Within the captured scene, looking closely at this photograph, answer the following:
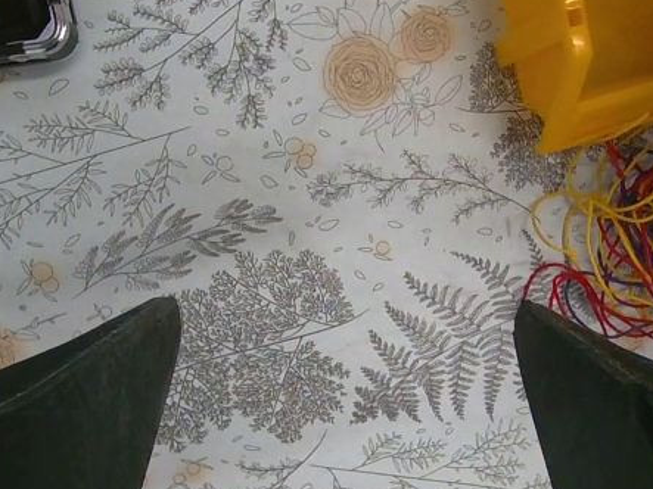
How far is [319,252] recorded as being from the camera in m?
0.310

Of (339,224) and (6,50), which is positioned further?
(339,224)

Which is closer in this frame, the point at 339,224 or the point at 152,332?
the point at 152,332

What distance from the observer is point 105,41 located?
28.9 cm

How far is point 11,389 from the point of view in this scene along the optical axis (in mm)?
88

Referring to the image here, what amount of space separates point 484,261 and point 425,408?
0.090 meters

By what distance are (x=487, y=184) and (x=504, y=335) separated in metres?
0.087

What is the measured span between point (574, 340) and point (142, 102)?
0.812 ft

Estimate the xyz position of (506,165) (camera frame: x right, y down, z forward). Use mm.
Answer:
(100, -44, 317)

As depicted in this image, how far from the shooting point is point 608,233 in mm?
326

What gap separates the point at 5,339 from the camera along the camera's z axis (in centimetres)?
29.8

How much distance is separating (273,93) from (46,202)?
0.126m

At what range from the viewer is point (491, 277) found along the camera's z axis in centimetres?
32.2

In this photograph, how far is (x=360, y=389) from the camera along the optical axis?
1.052 feet

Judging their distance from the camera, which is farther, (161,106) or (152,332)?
(161,106)

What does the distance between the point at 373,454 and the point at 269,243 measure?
13.3 cm

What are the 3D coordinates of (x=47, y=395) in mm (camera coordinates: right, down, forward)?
(-42, 23, 88)

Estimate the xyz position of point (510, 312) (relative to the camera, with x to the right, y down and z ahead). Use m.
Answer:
(0.105, 0.039, 0.326)

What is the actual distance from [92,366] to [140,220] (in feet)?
0.677

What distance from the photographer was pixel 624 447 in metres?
0.089

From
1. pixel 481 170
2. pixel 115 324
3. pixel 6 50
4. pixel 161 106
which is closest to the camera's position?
pixel 115 324

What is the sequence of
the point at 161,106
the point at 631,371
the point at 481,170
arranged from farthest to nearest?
1. the point at 481,170
2. the point at 161,106
3. the point at 631,371

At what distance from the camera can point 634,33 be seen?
315mm
